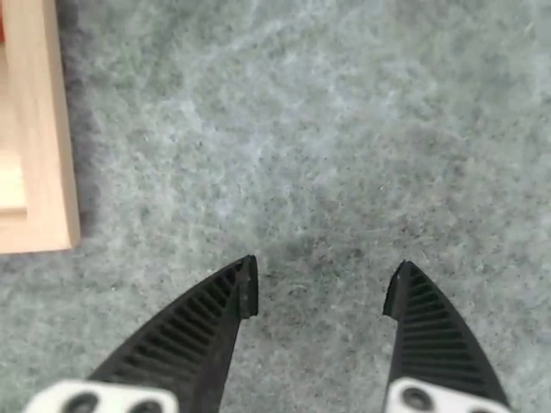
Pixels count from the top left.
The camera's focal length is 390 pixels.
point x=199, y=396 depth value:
0.078 m.
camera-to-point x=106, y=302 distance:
0.122 m.
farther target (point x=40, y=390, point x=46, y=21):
Point x=40, y=390.
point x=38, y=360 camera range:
0.122 m.
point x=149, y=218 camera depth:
0.120 m.
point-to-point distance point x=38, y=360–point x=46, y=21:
0.100 m.
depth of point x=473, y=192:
0.133 m.
